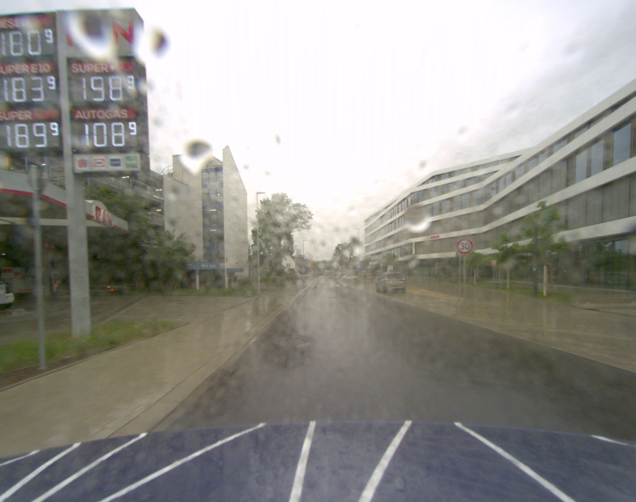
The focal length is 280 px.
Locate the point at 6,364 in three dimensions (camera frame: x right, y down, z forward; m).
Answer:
(-5.03, 1.83, 4.30)

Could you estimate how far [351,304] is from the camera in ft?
199

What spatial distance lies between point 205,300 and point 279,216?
94.4ft

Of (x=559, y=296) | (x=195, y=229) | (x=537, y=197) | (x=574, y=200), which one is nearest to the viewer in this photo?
(x=559, y=296)

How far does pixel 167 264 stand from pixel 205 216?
802 inches

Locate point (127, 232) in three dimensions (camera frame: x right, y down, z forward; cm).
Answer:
(-1403, -129, 2079)

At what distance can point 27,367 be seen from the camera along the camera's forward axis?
438 cm

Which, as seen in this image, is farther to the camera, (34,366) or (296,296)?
(296,296)

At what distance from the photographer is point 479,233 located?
54891 millimetres

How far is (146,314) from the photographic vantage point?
40.3ft

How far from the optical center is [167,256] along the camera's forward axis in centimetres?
2268

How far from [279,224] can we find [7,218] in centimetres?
3328

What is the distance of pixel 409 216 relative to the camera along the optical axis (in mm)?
77223

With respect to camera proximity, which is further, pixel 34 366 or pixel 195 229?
pixel 195 229

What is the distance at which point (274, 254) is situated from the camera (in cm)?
4560

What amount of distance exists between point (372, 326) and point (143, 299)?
670 inches

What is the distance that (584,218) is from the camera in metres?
26.6

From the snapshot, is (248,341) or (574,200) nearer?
(248,341)

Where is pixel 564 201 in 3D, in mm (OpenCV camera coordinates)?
(24528, -4842, 29254)

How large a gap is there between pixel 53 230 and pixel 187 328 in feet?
54.5

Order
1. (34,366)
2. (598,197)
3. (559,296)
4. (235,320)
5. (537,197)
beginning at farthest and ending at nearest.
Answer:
1. (537,197)
2. (598,197)
3. (559,296)
4. (235,320)
5. (34,366)

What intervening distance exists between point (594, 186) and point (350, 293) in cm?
4228

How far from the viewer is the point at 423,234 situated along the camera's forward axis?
69602 mm
